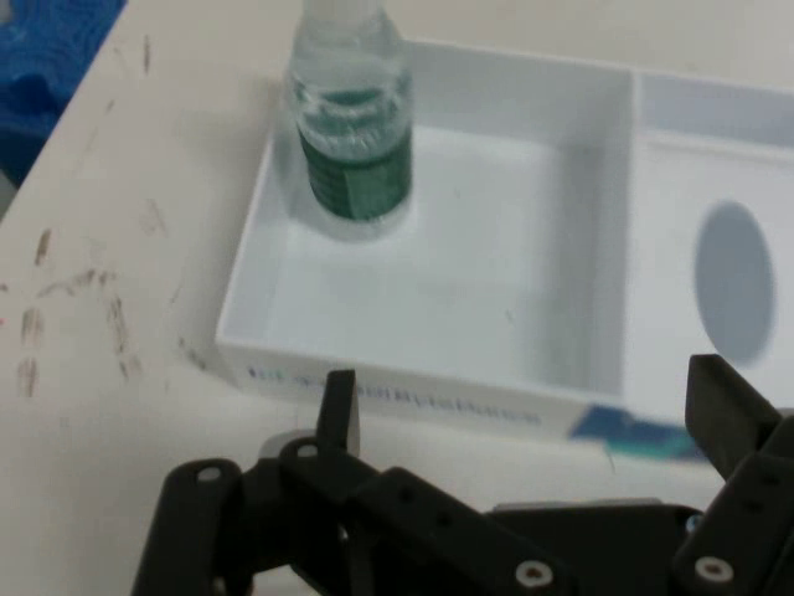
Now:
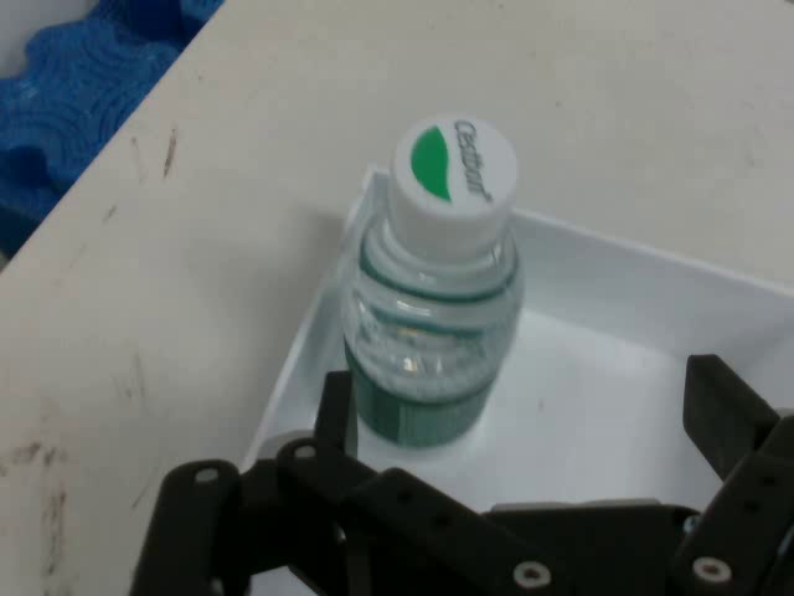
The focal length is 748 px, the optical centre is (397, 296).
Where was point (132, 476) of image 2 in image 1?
[166, 282]
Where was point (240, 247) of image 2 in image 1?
[214, 116]
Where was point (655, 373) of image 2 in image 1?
[541, 158]
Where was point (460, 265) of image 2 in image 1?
[361, 40]
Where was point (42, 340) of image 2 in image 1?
[79, 202]
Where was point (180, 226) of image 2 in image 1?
[165, 107]
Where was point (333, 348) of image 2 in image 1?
[298, 173]
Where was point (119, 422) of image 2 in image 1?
[149, 248]
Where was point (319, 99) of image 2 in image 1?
out of view
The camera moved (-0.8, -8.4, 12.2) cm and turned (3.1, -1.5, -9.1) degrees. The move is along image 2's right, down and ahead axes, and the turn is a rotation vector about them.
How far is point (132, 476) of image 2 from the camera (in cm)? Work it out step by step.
Same point in image 1: (166, 282)
Lens distortion: small
With the camera's turn undone = (166, 282) rotated by (-3.1, 1.5, 9.1) degrees = (189, 288)
Shift in y = 288 − 476 = -188 px
Pixels from centre = 288 − 296 = -8 px
Depth = (focal length × move down − pixels from centre × move ahead) ÷ shift = (748 × (-8.4) − (-8) × 12.2) ÷ (-188) = (-6283.2 − (-97.6)) ÷ (-188) = -6185.6 ÷ (-188) = 32.9 cm
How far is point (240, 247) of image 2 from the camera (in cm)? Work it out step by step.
Same point in image 1: (214, 116)
Lens distortion: small
With the camera's turn undone = (214, 116) rotated by (-3.1, 1.5, 9.1) degrees = (264, 134)
Shift in y = 134 − 247 = -113 px
Pixels from centre = 134 − 296 = -162 px
Depth = (focal length × move down − pixels from centre × move ahead) ÷ shift = (748 × (-8.4) − (-162) × 12.2) ÷ (-113) = (-6283.2 − (-1976.4)) ÷ (-113) = -4306.8 ÷ (-113) = 38.1 cm
